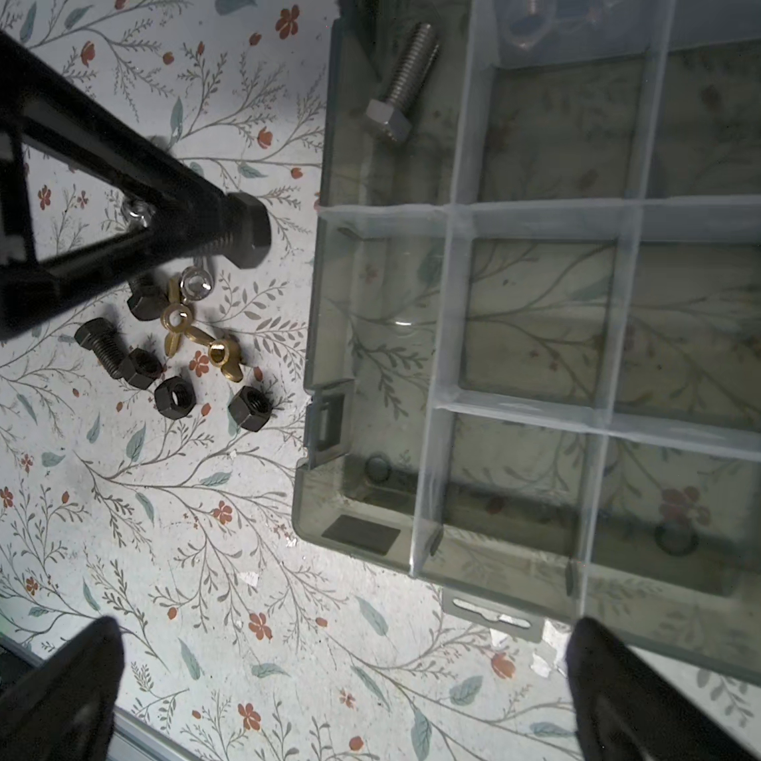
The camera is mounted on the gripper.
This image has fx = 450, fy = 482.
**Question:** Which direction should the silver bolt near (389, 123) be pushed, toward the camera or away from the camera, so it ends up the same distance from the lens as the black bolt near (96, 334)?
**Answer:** Away from the camera

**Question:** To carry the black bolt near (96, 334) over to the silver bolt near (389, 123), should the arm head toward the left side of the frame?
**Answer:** No

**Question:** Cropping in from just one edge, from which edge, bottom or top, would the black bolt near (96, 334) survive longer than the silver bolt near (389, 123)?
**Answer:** Top

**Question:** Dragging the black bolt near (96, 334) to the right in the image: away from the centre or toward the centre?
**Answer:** Toward the centre

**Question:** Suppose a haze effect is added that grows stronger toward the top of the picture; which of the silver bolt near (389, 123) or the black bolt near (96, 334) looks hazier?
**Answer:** The silver bolt

